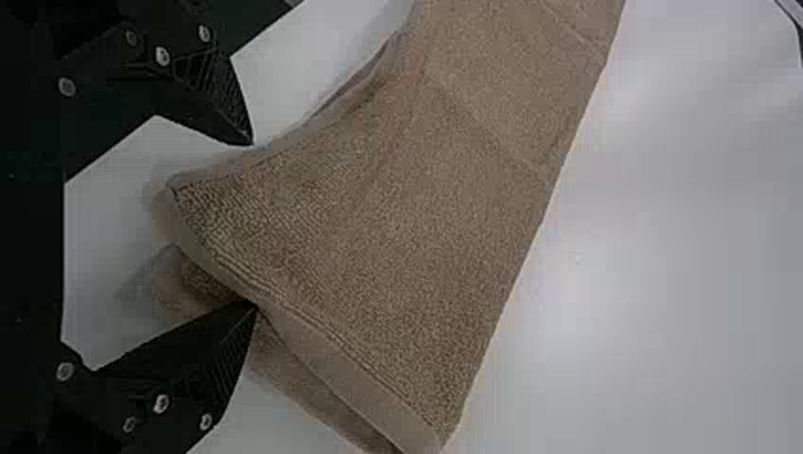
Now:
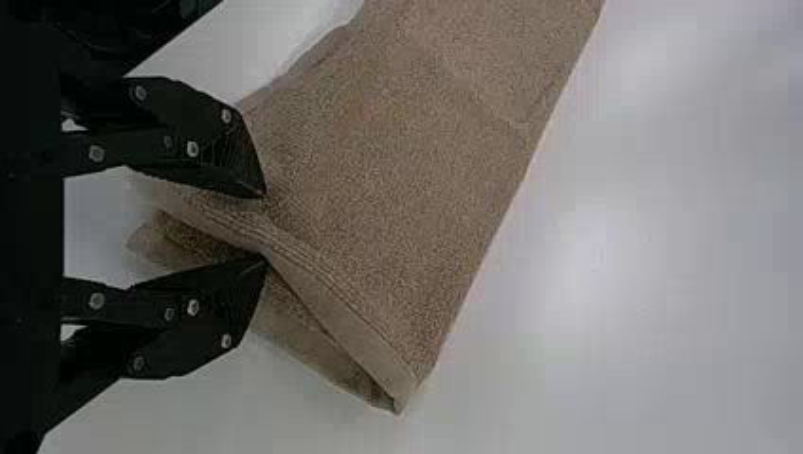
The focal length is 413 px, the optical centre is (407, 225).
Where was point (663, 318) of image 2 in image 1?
[685, 357]
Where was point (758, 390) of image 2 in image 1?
[780, 432]
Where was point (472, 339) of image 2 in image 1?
[505, 383]
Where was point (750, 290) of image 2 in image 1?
[763, 327]
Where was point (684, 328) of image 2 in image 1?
[705, 367]
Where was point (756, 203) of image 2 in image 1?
[761, 239]
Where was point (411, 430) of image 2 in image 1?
out of view
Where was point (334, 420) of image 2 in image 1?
out of view
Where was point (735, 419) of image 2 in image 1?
out of view
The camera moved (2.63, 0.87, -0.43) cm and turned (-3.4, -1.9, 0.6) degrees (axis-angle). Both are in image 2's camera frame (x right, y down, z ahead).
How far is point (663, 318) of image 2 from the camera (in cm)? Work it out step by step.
Match in image 1: (685, 357)
Lens distortion: small
Corrected for the turn = (685, 357) rotated by (3.4, 1.9, -0.6) degrees = (702, 330)
Disparity in x = 702 - 663 = 39 px
Pixels from centre = 702 - 407 = 295 px
Depth = (focal length * move right - pixels from centre * move ahead) / disparity = (413 * 2.63 - 295 * (-0.43)) / 39 = (1086.19 - (-126.85)) / 39 = 1213.04 / 39 = 31.1 cm
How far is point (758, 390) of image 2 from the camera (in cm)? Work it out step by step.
Match in image 1: (780, 432)
Lens distortion: small
Corrected for the turn = (780, 432) rotated by (3.4, 1.9, -0.6) degrees = (797, 404)
Disparity in x = 797 - 758 = 39 px
Pixels from centre = 797 - 407 = 390 px
Depth = (focal length * move right - pixels from centre * move ahead) / disparity = (413 * 2.63 - 390 * (-0.43)) / 39 = (1086.19 - (-167.7)) / 39 = 1253.89 / 39 = 32.2 cm
